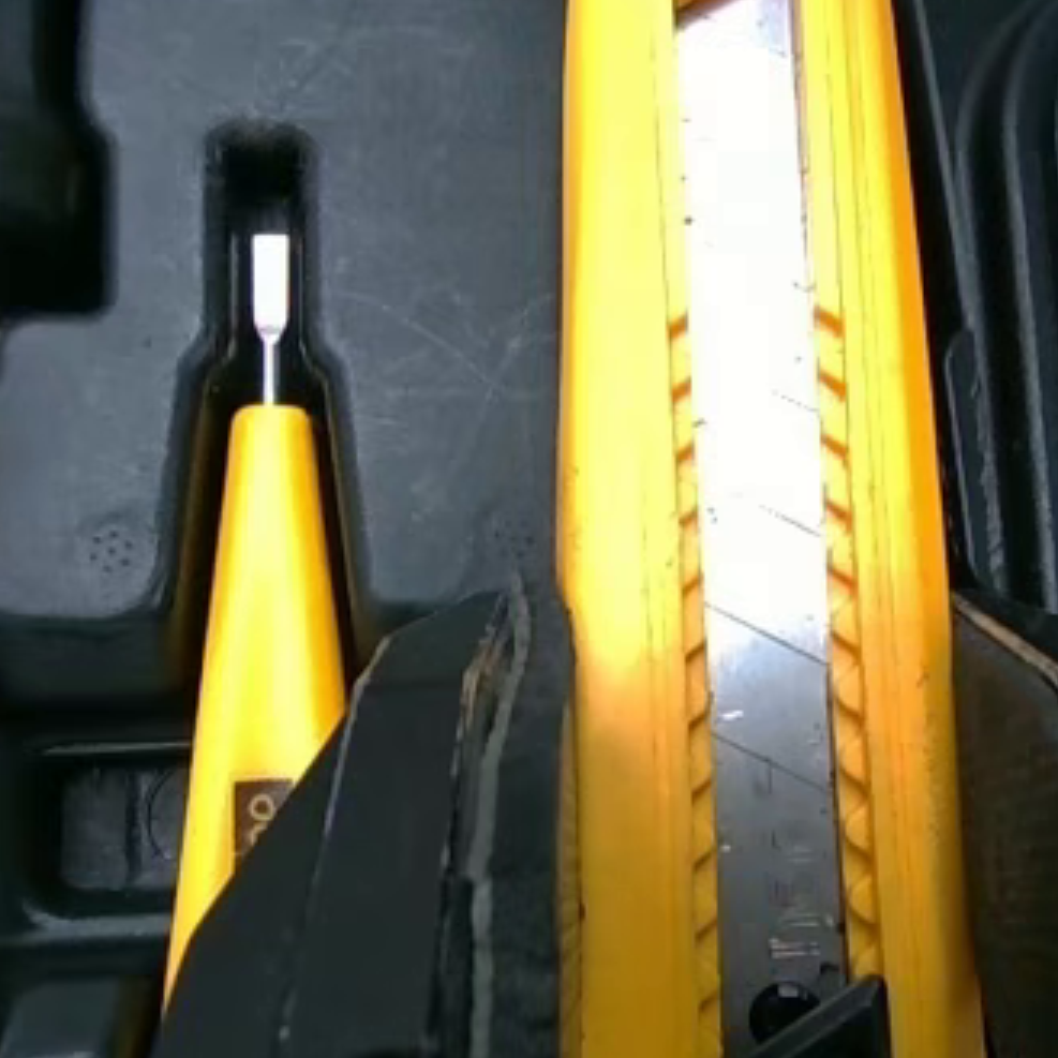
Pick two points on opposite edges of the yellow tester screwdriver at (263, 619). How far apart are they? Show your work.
True span ≈ 1.0 cm
Edge pixels: (210, 613), (334, 628)
Apparent span = √((334 - 210)² + (628 - 613)²) = 125 px
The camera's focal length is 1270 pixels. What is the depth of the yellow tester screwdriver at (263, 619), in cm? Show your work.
Depth = focal length · true span / apparent span = 1270 · 1.0 / 125 = 10.2 cm
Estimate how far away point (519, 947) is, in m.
0.062
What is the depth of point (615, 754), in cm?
9.4
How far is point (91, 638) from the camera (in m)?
0.102
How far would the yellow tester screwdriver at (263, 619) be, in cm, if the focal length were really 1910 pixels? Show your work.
Depth = focal length · true span / apparent span = 1910 · 1.0 / 125 = 15.3 cm
